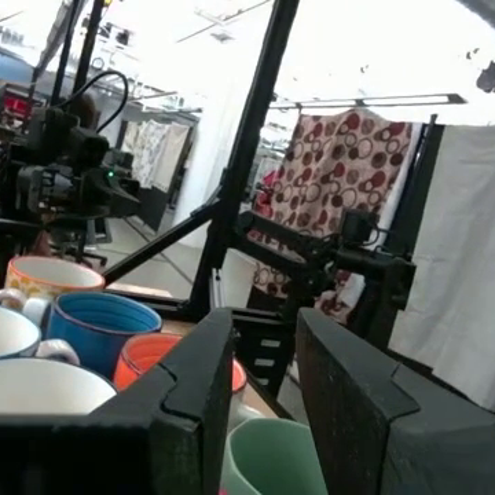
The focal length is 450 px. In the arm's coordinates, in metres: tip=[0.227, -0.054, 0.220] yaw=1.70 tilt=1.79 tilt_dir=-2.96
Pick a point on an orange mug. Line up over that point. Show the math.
Orange mug: pixel (149, 345)
Spot straight below the gripper: below the image
Error right in the image ~ -0.046 m
Error up in the image ~ 0.204 m
Image right, in the arm's axes = (cos(yaw), sin(yaw)) = (cos(1.70), sin(1.70)) = (-0.129, 0.992)
Image up, in the arm's axes = (-sin(yaw), cos(yaw)) = (-0.992, -0.129)
Move = error right * image right + error up * image up = -0.046 * (-0.129, 0.992) + 0.204 * (-0.992, -0.129) = (-0.196, -0.072) m
Goal = tip + move = (0.227, -0.054) + (-0.196, -0.072) = (0.031, -0.126) m
Length of the move = sqrt((-0.196)**2 + (-0.072)**2) = 0.209 m
Lined up before moving (within 0.02 m)? 0.209 >= 0.02, so no
